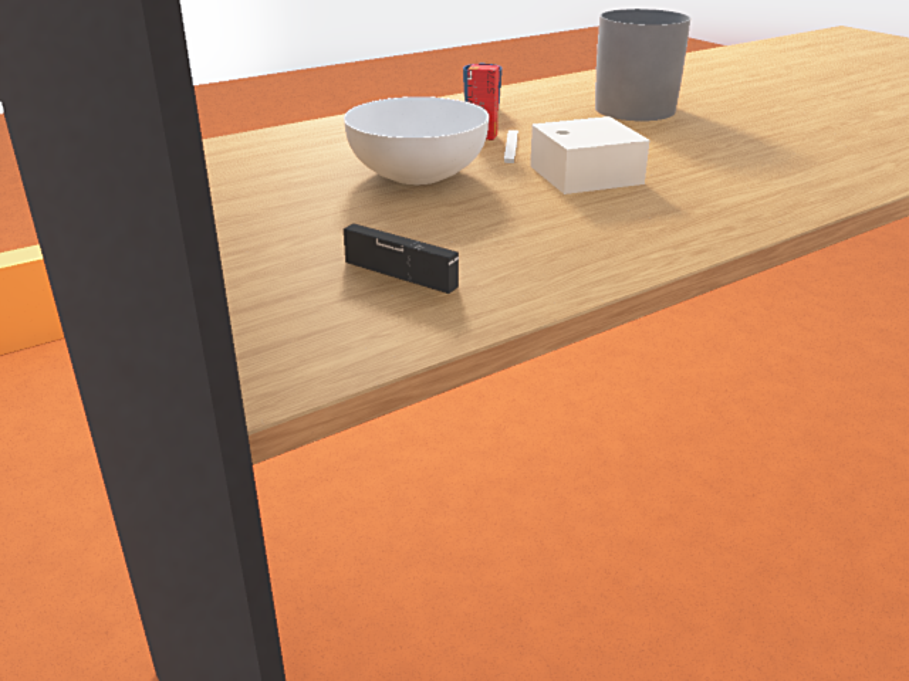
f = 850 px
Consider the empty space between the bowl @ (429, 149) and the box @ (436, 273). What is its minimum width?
15.8 centimetres

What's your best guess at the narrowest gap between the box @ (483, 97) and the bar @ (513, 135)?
1.5 centimetres

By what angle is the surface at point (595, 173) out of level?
90 degrees

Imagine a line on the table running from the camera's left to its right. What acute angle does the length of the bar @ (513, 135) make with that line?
84 degrees

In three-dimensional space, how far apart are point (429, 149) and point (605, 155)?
20.4 centimetres

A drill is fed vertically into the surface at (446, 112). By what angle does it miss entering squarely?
82 degrees

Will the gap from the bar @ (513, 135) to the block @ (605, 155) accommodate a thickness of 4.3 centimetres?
Nope

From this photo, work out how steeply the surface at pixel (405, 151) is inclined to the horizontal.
83 degrees

